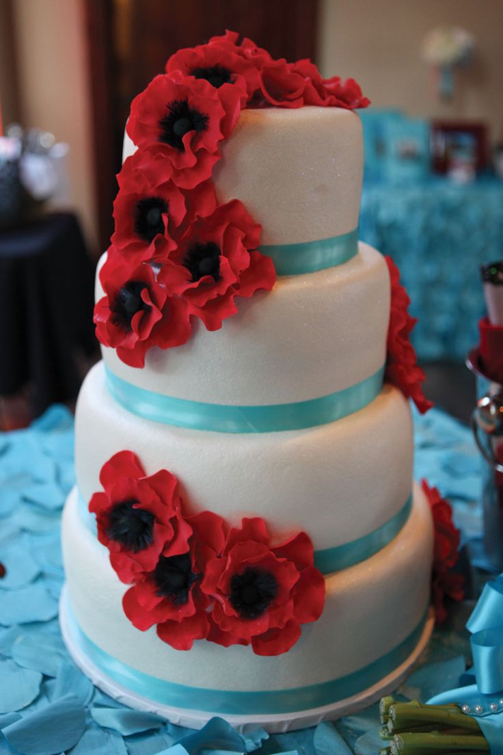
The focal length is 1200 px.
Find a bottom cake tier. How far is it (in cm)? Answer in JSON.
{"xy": [241, 676], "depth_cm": 98.3}
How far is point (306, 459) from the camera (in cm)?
96.5
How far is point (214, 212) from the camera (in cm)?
92.6
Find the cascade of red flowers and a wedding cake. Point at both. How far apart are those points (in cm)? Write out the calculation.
Cascade of red flowers: at (187, 198), depth: about 92.5 cm
Wedding cake: at (245, 412), depth: about 96.0 cm
Gap across the image: about 17.1 cm
Depth gap = 96.0 - 92.5 = 3.5 cm
Distance = sqrt(gap across the image^2 + depth gap^2) = sqrt(17.1^2 + 3.5^2) = 17.5 cm
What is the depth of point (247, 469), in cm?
95.4
